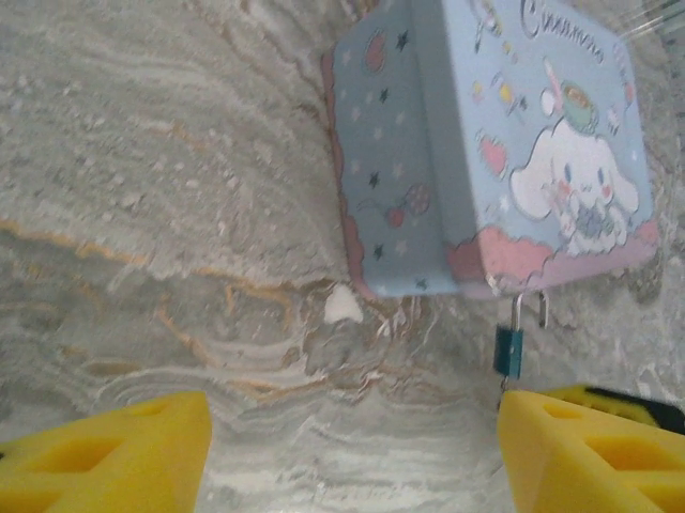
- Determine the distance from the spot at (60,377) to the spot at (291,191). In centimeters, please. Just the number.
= 11
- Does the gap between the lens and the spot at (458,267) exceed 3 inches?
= Yes
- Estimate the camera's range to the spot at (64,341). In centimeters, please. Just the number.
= 13
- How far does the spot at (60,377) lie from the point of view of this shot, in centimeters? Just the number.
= 12
